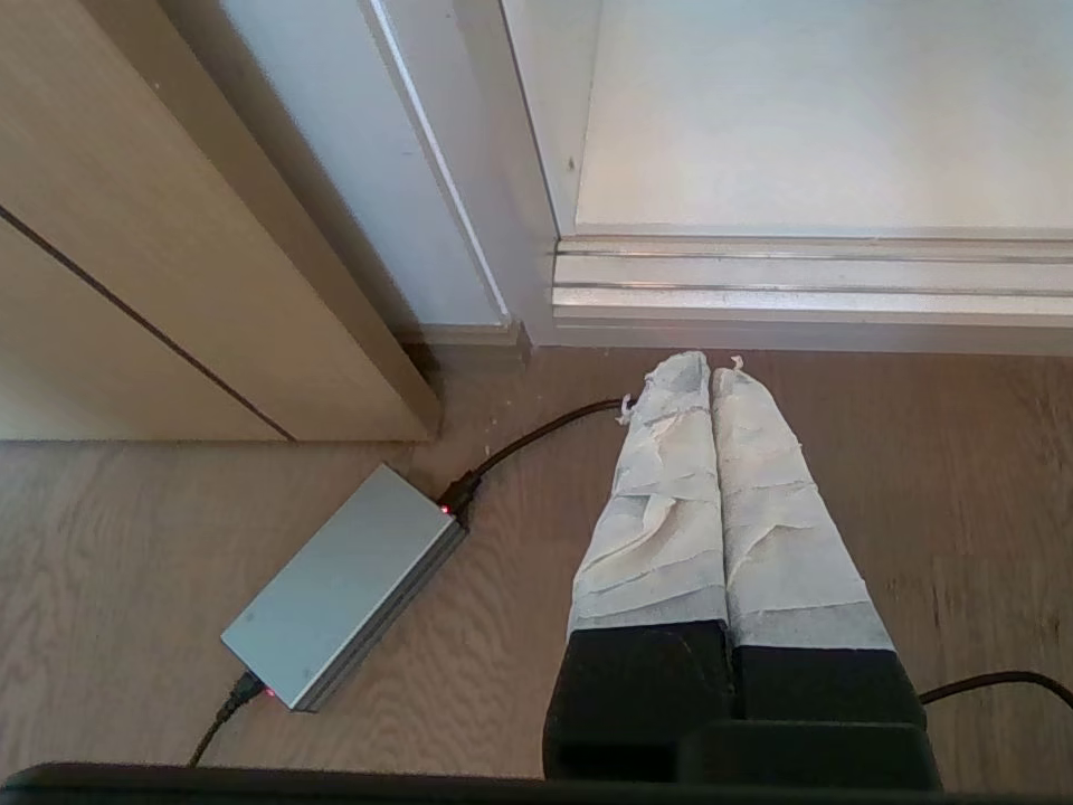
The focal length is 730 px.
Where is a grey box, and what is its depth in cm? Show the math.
Location: (302, 635)
Endpoints: (262, 679), (427, 499)
Size in pixels = √((427 - 262)² + (679 - 499)²) = 244 px
Physical size ≈ 21.1 cm
Distance = focal length × physical size / size in pixels = 730 × 21.1 / 244 = 63.1 cm
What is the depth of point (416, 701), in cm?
66.9
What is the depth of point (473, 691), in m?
0.671
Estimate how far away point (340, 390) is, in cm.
64.2
